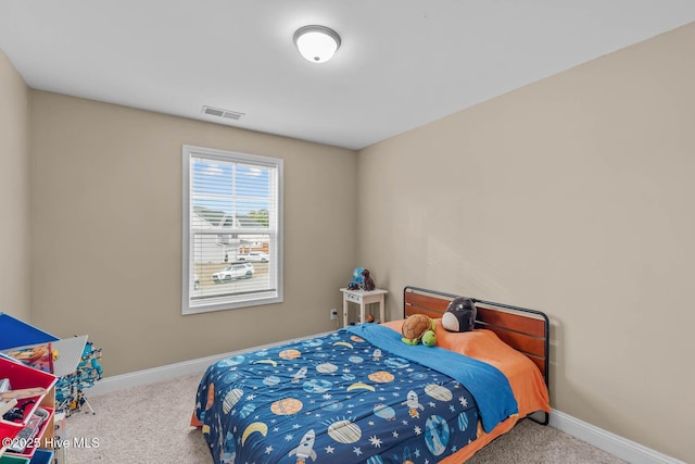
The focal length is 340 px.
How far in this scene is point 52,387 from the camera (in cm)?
125

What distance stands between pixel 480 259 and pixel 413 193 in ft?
3.53

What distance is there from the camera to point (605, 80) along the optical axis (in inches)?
87.1

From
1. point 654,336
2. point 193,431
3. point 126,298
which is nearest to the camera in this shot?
point 654,336

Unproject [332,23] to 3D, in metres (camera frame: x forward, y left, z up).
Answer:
(1.88, 0.08, 1.17)

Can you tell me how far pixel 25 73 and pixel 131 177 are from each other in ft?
3.24

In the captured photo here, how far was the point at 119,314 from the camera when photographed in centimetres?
304

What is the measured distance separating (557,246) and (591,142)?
742 mm

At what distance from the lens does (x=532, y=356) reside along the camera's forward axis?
2.53 meters

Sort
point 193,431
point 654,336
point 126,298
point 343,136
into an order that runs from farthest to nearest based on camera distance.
point 343,136 → point 126,298 → point 193,431 → point 654,336

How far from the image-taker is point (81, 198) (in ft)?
9.46

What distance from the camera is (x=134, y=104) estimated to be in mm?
3014

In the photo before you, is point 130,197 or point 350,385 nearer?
point 350,385

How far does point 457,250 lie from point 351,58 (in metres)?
1.92

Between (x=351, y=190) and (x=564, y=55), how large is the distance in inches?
107

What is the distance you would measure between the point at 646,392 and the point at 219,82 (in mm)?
3555

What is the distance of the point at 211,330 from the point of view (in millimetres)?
3490

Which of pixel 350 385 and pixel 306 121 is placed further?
pixel 306 121

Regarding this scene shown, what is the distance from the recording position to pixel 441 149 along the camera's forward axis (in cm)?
336

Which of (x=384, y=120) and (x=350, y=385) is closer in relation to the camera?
(x=350, y=385)

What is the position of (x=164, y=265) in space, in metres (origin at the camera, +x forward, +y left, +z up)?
(3.25, 1.78, -0.33)

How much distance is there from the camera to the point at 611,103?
219 centimetres

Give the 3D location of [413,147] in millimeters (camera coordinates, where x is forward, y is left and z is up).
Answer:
(3688, -723, 932)
